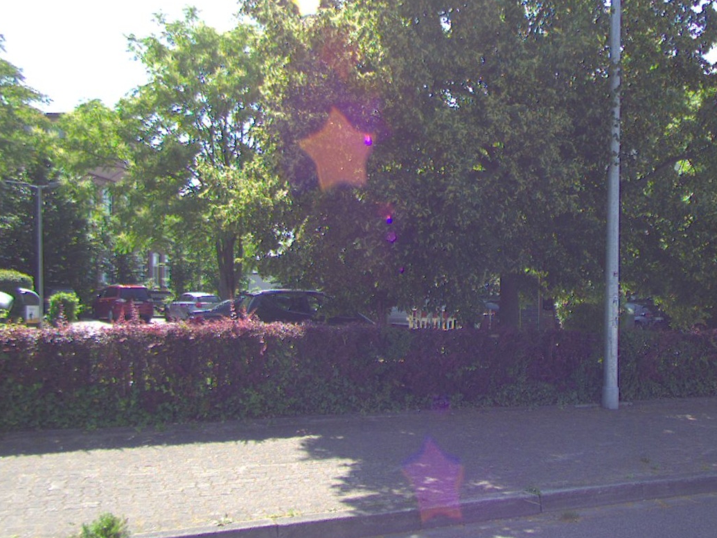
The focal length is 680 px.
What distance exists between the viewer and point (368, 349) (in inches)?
319

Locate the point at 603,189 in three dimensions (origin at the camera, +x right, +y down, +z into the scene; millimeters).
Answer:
(3254, -1014, 8870)

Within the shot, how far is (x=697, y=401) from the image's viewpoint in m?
9.01

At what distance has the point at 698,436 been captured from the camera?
692cm

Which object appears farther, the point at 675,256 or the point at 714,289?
the point at 675,256

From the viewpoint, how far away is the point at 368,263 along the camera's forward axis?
31.5 feet

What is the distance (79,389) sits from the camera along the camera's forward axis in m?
6.91

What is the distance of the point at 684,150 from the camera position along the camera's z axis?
1110 cm

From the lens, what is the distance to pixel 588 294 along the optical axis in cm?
1435

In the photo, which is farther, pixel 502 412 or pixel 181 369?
pixel 502 412

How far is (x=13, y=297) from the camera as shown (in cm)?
2714

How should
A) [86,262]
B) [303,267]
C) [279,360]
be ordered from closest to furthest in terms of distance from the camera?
[279,360] < [303,267] < [86,262]

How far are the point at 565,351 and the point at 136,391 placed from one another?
5.29m

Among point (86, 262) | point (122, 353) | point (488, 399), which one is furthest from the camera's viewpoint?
point (86, 262)

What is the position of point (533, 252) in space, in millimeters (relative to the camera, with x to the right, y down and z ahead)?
(2513, -222, 9630)

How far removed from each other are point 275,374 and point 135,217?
44.4 ft

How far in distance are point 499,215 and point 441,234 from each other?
0.94 meters

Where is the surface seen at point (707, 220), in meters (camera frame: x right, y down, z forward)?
(5.17, -0.70, 9.77)

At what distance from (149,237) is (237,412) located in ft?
47.9

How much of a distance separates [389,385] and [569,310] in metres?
10.0

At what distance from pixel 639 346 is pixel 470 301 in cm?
248

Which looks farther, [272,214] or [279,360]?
[272,214]

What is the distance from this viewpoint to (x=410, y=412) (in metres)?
7.92
